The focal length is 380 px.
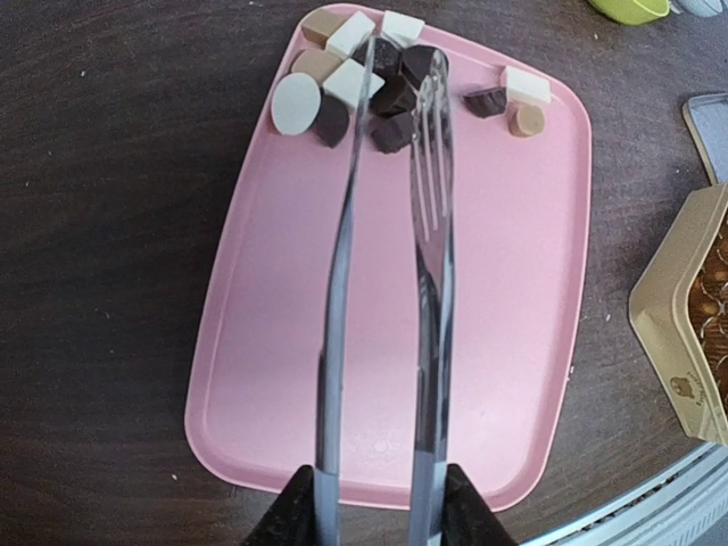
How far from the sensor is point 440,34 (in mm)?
223

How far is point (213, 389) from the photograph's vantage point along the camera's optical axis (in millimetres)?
193

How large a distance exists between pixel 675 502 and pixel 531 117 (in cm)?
38.1

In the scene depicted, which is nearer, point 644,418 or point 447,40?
point 447,40

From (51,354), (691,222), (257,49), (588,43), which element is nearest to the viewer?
(51,354)

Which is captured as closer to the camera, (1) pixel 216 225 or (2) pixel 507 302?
(1) pixel 216 225

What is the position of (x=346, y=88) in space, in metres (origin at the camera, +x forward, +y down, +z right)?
(0.202, -0.113, -0.016)

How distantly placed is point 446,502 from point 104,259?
217 mm

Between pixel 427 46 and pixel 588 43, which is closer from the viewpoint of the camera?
pixel 427 46

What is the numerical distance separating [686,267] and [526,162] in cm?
14.3

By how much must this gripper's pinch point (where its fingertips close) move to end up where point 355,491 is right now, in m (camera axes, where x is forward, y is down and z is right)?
(0.106, 0.067, -0.012)

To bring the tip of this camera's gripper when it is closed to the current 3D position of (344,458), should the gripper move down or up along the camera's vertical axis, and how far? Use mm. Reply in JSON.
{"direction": "down", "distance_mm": 47}

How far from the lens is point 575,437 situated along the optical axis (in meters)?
0.236

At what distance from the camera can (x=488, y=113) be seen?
220mm

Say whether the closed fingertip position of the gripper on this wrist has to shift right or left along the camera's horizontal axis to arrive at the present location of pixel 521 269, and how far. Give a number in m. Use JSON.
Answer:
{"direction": "right", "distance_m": 0.093}

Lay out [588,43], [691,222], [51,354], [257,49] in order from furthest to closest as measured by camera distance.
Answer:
[588,43]
[691,222]
[257,49]
[51,354]

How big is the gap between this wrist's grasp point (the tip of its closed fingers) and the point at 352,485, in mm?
127

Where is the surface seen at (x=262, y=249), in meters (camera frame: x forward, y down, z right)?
(0.203, -0.019, -0.061)

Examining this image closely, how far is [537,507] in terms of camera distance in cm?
22.7

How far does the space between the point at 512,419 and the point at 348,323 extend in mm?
122

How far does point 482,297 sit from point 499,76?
160 millimetres

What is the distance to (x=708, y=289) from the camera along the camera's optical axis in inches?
9.34

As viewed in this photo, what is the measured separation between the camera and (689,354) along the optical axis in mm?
208

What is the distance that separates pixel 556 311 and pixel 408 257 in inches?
4.24

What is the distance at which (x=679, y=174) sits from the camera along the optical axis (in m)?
0.279

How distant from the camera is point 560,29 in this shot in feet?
0.865

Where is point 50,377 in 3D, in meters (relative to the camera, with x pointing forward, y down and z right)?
(0.175, 0.058, -0.201)
